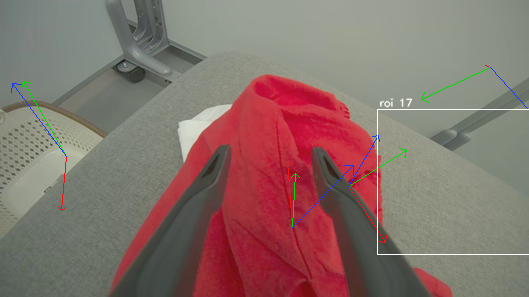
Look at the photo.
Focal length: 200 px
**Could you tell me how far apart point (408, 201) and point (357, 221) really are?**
18.6 centimeters

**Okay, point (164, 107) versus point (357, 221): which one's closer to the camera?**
point (357, 221)

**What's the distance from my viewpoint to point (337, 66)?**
51.1 centimeters

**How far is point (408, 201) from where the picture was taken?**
20.4 centimeters

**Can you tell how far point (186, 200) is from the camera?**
7.0 centimeters

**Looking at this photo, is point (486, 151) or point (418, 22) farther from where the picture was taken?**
point (486, 151)

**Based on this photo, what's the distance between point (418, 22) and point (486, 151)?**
46.1 centimeters

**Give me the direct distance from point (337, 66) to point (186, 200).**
53.6 centimeters

